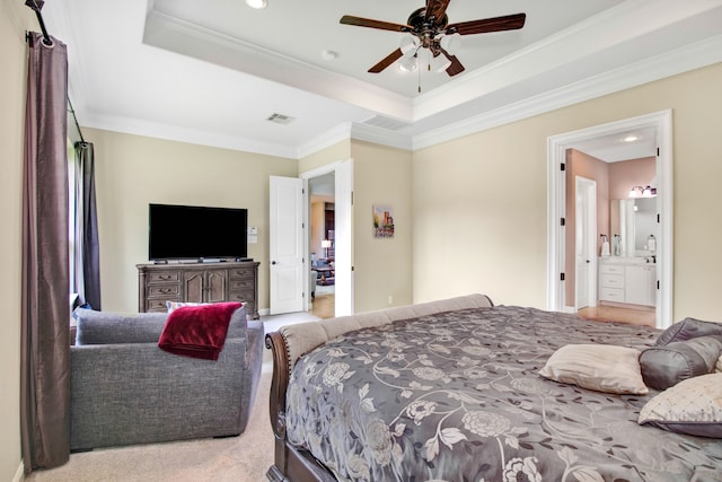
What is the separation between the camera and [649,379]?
44.6 inches

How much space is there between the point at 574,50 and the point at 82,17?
3.89 m

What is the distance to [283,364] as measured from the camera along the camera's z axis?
1.58 meters

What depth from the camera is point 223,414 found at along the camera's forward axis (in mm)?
2148

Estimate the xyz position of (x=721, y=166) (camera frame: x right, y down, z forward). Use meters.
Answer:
(2.80, -0.58, 2.69)

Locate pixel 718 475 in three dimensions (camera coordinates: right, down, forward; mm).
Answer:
(722, 474, 699)

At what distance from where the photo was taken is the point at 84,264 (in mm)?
3875

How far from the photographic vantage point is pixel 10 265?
1658 mm

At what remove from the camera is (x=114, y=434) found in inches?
80.0

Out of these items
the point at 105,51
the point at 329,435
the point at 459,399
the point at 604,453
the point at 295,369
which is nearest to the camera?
the point at 604,453

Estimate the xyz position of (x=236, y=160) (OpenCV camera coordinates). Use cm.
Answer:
(-194, -124, 537)

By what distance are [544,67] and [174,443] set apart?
416 cm

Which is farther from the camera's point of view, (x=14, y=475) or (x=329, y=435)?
(x=14, y=475)

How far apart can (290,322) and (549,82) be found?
171 inches

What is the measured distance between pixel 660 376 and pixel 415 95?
3.94 meters

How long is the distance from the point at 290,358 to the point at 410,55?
2202 mm

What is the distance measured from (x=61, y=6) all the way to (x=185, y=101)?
62.1 inches

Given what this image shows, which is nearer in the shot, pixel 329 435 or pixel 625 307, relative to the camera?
pixel 329 435

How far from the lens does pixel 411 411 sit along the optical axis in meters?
1.05

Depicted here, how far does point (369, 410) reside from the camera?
1136 mm

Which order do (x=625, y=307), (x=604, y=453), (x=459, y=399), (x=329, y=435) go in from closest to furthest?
1. (x=604, y=453)
2. (x=459, y=399)
3. (x=329, y=435)
4. (x=625, y=307)

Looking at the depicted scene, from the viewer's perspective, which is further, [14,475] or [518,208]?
[518,208]

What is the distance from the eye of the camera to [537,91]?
3611mm
